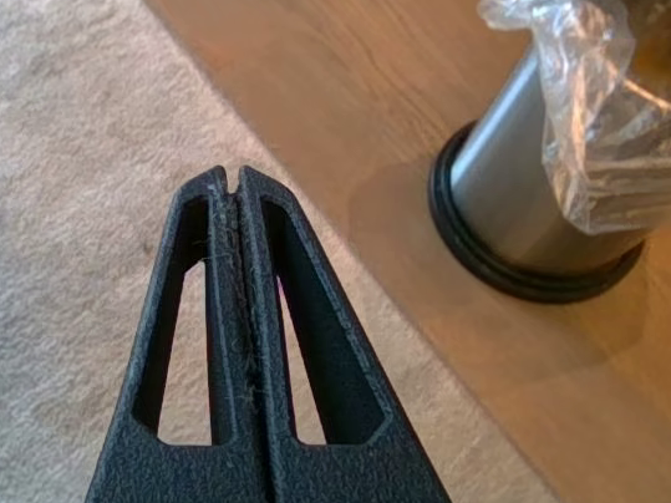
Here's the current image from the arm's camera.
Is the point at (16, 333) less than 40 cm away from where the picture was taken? No
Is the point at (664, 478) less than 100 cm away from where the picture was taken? Yes
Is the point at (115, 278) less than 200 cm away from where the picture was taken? Yes
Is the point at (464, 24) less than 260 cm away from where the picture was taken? Yes
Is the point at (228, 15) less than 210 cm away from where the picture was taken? Yes
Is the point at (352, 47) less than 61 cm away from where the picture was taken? No
